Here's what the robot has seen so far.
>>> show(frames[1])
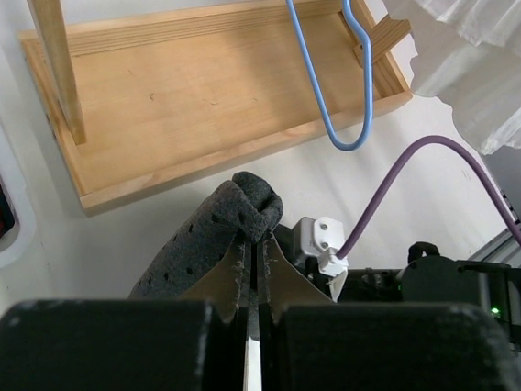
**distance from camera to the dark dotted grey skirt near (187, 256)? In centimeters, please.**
16.0cm

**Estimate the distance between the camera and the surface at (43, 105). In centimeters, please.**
46.0cm

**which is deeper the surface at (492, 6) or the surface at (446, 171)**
The surface at (446, 171)

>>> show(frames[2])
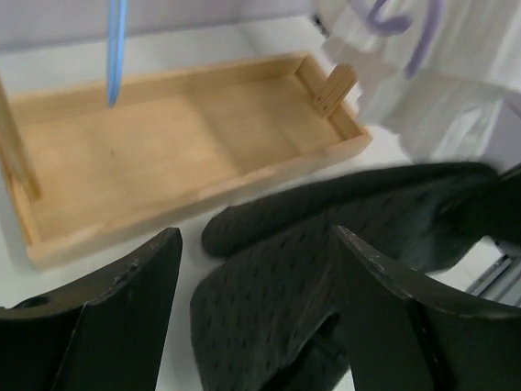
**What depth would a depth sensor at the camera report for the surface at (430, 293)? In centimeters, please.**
8.0cm

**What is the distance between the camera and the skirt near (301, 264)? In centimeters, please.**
25.3cm

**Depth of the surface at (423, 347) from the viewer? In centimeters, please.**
6.6cm

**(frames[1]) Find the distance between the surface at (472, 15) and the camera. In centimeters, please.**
35.4cm

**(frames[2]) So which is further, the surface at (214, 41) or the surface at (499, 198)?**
The surface at (214, 41)

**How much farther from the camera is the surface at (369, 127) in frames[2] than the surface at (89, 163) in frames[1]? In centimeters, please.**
29.9cm

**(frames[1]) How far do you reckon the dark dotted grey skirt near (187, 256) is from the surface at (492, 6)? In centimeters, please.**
39.6cm

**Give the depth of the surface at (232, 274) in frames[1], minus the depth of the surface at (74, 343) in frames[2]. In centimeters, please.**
2.9cm

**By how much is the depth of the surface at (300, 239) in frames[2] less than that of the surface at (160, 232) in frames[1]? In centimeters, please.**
21.7cm

